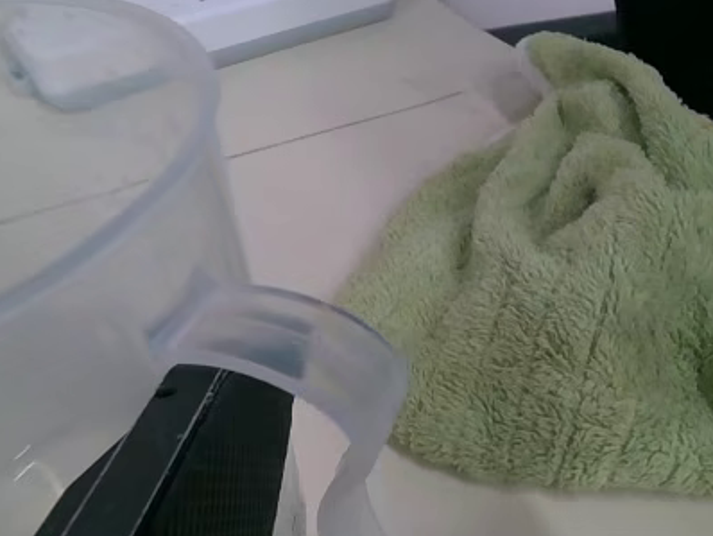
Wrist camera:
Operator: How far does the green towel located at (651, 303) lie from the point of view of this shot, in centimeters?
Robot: 17.1 centimeters
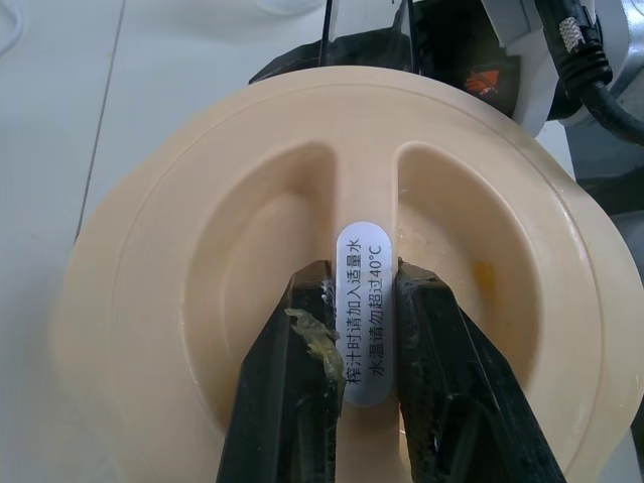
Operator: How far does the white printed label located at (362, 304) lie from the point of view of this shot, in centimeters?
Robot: 8.8 centimeters
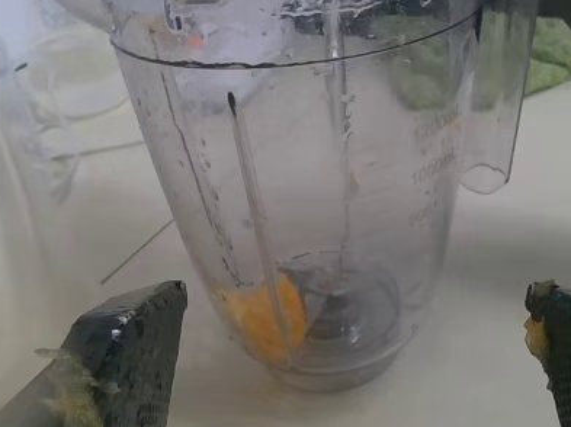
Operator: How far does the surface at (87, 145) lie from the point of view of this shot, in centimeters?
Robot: 48.7 centimeters
